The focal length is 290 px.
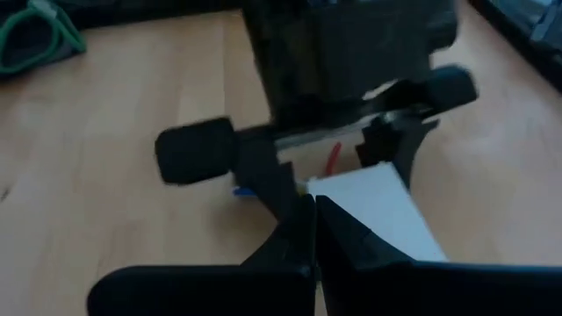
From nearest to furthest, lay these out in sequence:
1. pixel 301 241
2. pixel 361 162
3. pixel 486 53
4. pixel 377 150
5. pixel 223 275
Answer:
pixel 223 275
pixel 301 241
pixel 377 150
pixel 361 162
pixel 486 53

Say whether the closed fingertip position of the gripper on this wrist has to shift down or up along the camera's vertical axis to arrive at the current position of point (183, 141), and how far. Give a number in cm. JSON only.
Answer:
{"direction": "up", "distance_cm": 2.7}

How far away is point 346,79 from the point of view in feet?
0.361

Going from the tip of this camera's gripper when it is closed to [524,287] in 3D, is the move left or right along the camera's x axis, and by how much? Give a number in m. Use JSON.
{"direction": "right", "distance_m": 0.020}

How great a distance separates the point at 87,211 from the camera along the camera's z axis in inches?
8.56

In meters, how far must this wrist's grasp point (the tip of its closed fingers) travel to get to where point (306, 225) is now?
0.031

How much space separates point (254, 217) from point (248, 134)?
77mm

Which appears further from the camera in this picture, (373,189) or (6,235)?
(6,235)

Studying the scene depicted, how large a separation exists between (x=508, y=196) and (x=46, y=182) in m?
0.362

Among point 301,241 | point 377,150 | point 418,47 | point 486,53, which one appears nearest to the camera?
point 301,241

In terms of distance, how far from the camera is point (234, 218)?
0.207 metres

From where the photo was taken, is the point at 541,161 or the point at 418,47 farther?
the point at 541,161

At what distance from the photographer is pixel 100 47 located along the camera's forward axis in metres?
0.346

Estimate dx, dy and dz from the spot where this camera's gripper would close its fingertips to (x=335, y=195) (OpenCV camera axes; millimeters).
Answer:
(17, 1, 45)

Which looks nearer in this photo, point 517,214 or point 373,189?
point 373,189

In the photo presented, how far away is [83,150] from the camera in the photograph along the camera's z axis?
0.253m

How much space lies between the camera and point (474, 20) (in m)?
0.332

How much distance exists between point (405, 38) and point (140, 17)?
379 millimetres

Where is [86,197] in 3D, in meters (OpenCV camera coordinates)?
(-0.157, 0.030, 0.224)

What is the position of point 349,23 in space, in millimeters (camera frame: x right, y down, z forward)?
(24, -50, 105)

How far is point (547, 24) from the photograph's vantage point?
27.1 cm

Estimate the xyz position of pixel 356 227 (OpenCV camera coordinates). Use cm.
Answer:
(1.9, 1.8, 7.6)

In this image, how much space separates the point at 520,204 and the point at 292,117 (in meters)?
0.177

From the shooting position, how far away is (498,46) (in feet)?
0.988

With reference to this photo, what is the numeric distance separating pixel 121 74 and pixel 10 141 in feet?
0.391

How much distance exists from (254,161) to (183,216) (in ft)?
0.306

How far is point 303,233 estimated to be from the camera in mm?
73
